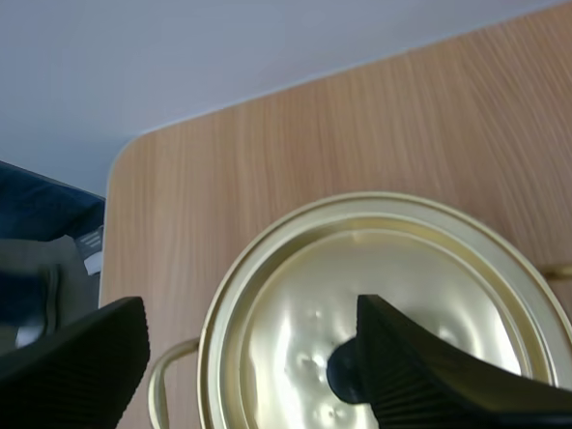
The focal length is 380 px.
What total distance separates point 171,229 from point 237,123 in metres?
0.109

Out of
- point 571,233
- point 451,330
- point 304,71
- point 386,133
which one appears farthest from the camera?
point 304,71

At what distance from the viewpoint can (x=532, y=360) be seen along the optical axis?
0.484 feet

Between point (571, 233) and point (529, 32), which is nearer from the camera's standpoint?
point (571, 233)

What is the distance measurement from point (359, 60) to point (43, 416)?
299 millimetres

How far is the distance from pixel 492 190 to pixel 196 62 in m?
0.229

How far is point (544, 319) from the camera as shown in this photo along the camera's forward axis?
0.488ft

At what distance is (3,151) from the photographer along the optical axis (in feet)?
1.243

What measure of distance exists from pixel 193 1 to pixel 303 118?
11.7cm

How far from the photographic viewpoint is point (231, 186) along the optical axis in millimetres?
316

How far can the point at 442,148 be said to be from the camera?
25.8cm

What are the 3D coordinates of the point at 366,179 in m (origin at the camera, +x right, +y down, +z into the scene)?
(0.059, -0.026, 0.273)

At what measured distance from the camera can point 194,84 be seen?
0.311 m

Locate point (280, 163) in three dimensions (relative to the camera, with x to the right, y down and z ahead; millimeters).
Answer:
(-4, -41, 304)

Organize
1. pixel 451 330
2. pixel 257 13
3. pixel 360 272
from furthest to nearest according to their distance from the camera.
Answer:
pixel 257 13
pixel 360 272
pixel 451 330

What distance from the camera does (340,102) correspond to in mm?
299

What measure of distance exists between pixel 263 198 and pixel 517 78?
0.199 m

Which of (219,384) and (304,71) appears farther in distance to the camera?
(304,71)

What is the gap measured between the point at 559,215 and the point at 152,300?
0.301 meters

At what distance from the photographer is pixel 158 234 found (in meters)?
0.332

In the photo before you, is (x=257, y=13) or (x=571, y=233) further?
(x=257, y=13)

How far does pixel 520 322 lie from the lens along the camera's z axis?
15.3 cm

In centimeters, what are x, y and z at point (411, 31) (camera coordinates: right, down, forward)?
(9.2, -13.5, 27.3)
